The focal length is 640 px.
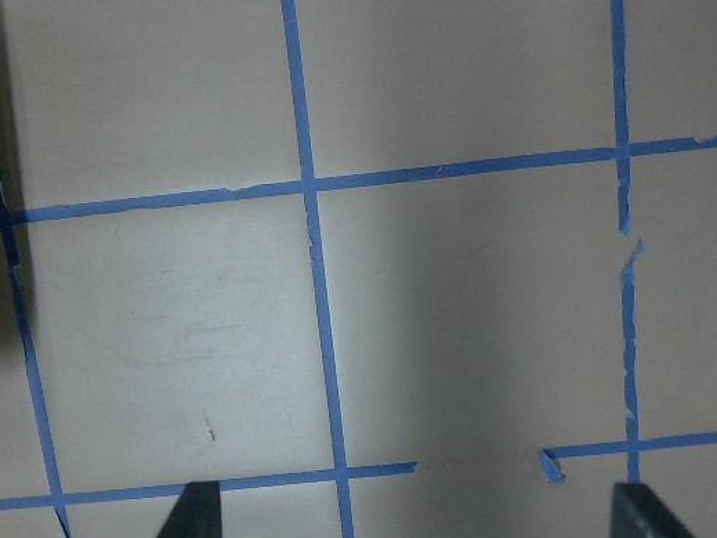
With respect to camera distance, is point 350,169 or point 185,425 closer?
point 350,169

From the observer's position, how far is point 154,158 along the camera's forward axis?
0.496 meters

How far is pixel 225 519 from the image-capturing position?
1.787 ft

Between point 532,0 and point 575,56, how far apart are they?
52mm

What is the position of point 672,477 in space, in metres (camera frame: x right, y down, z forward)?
(0.260, 0.173, 0.530)

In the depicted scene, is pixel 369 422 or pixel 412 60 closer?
pixel 412 60

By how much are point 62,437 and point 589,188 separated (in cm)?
47.2

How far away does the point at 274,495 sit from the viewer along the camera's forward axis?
0.540m

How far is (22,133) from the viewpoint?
0.495 meters

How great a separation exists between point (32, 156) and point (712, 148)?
52.2 centimetres

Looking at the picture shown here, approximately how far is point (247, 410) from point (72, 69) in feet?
0.978

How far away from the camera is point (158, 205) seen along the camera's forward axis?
1.647 feet

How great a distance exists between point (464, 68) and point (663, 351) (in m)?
0.274

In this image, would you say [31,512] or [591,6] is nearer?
[591,6]

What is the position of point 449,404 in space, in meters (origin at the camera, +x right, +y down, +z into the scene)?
(0.075, 0.111, 0.524)

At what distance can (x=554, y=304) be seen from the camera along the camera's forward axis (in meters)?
0.508

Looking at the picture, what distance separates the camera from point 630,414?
0.522 meters

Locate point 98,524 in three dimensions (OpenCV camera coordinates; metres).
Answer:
(-0.222, 0.218, 0.548)

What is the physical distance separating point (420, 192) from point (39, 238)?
30.3cm

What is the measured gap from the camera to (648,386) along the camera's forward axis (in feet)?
1.699

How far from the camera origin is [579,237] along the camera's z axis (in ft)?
1.638
